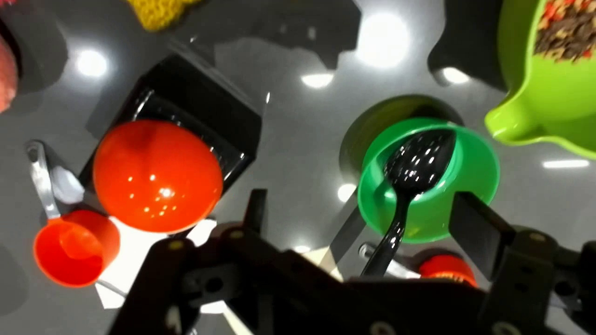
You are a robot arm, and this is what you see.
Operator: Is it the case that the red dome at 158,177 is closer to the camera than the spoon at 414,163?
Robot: yes
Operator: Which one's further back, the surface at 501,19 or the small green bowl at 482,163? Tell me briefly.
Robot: That's the small green bowl at 482,163.
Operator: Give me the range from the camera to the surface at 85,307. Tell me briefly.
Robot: It's 17.7 inches away.
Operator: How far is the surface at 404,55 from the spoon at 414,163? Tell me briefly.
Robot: About 3.6 inches, straight-line.
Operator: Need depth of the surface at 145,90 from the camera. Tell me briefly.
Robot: 8.9 inches from the camera.
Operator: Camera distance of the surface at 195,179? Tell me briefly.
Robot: Roughly 9.0 inches.
